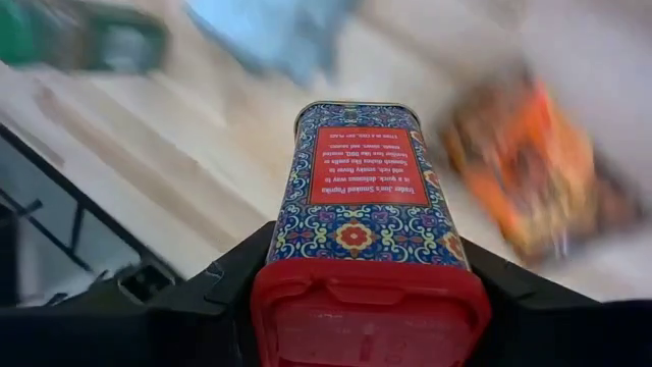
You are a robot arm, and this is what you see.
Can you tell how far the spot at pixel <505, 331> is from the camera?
Roughly 2.4 in.
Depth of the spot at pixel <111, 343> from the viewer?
Roughly 1.4 in.
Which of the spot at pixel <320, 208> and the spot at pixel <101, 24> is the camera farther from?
The spot at pixel <101, 24>.
